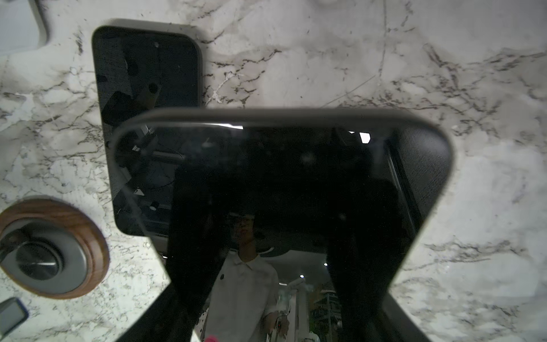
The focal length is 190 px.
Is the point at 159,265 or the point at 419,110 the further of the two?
the point at 159,265

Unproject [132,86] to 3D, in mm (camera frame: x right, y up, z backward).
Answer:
(-92, 50, -133)

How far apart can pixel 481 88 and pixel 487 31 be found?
3.6 cm

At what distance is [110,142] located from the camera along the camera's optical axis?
14.1 cm

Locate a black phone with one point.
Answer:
(281, 162)

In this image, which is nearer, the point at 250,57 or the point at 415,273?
the point at 250,57

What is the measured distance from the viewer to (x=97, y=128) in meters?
0.147

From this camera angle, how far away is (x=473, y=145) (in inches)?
6.16

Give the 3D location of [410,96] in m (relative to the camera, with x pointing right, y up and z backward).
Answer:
(0.111, 0.048, -0.146)

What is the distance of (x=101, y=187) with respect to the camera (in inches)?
6.27

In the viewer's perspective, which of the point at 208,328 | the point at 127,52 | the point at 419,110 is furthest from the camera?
the point at 419,110

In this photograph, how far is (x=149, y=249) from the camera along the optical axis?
6.89 inches

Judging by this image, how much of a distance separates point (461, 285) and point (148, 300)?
0.314 m

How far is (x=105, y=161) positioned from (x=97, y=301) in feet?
0.455

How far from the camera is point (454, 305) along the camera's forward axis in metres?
0.199

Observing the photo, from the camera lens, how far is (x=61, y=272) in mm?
166

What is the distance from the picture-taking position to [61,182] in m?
0.158

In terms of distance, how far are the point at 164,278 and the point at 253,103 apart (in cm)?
17.4
